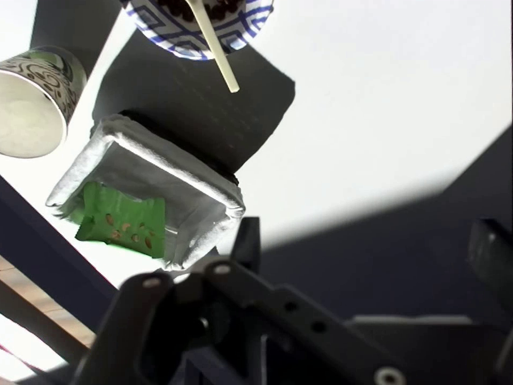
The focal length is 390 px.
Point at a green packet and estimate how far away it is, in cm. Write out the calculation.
Location: (124, 222)
Endpoints: (83, 210), (165, 230)
Size in the image = √((165 - 83)² + (230 - 210)²) = 84 px
Real size ≈ 9.9 cm
Depth = focal length × real size / size in the image = 390 × 9.9 / 84 = 46.0 cm
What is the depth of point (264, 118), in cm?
49.0
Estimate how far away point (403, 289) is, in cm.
72.1
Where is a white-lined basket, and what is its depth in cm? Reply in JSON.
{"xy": [188, 171], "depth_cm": 43.0}
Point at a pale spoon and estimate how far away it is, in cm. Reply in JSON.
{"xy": [218, 53], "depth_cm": 37.8}
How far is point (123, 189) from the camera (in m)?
0.484
